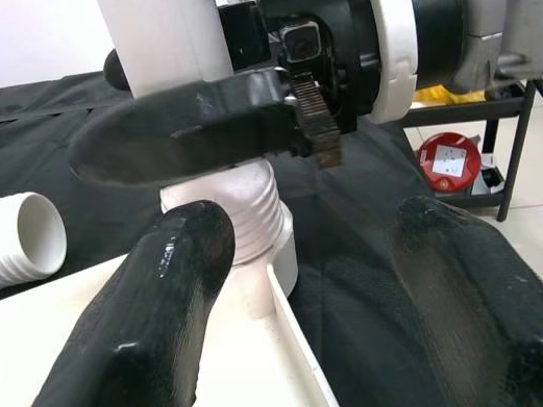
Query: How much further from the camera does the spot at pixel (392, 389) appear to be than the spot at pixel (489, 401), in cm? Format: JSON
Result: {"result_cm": 12.5}
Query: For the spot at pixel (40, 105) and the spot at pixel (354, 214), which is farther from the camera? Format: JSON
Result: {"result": "spot at pixel (40, 105)"}
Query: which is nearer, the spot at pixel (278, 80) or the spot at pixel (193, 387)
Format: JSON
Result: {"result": "spot at pixel (193, 387)"}
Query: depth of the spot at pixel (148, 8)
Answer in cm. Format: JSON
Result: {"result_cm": 12.2}
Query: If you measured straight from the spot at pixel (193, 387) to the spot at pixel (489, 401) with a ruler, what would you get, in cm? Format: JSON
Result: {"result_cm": 4.7}
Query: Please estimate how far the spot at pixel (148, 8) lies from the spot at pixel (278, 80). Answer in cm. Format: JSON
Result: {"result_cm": 4.3}
